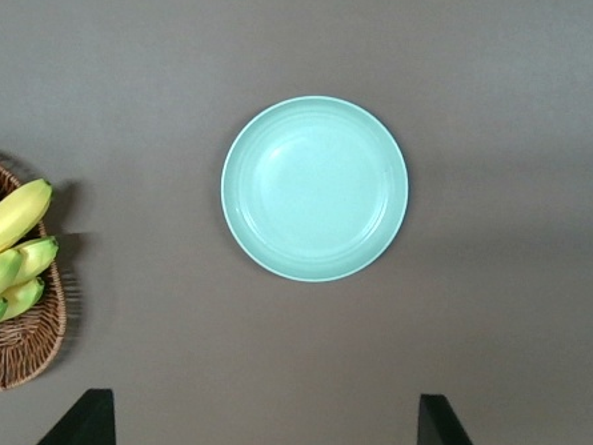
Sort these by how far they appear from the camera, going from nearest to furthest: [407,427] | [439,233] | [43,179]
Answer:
[43,179], [439,233], [407,427]

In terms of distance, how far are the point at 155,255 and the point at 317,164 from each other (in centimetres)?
21.2

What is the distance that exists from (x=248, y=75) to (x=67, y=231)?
27.0cm

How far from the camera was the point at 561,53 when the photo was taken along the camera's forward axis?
1.798ft

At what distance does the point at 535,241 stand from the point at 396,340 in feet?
0.640

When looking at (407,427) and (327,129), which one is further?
(407,427)

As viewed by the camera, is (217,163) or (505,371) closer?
(217,163)

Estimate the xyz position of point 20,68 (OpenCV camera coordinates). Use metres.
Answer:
(-0.295, -0.165, 0.553)

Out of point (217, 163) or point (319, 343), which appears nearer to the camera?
point (217, 163)

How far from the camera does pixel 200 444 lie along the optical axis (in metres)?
0.635

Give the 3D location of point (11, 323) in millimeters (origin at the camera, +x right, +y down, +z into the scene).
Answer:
(-332, 117, 599)

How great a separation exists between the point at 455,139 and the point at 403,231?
0.380 feet

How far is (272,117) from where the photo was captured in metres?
0.545

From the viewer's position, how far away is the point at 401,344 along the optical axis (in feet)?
1.997

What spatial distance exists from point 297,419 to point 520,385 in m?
0.273

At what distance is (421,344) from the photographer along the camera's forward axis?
60.8cm

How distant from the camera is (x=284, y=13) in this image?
0.542 metres

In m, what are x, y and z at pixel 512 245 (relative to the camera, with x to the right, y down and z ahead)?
(0.247, 0.027, 0.587)

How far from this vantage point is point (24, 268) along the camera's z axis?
527 mm

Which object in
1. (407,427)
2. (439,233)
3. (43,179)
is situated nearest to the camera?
(43,179)

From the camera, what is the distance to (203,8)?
541 millimetres

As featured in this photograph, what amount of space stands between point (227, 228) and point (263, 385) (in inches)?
7.74

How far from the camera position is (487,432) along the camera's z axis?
0.628 metres
